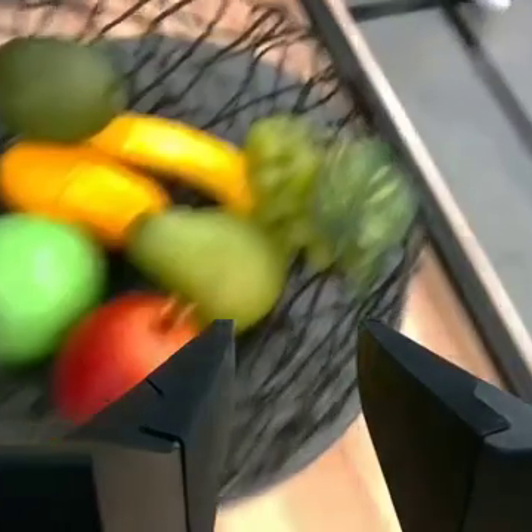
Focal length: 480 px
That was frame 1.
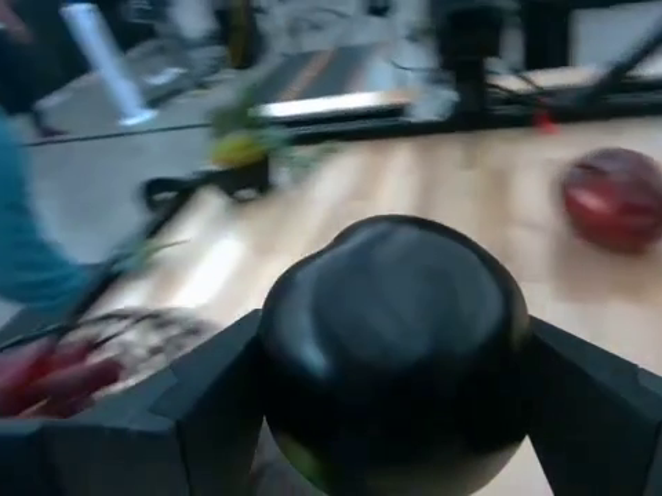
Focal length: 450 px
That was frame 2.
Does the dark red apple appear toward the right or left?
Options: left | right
right
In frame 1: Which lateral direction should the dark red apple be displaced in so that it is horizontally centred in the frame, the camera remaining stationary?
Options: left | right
right
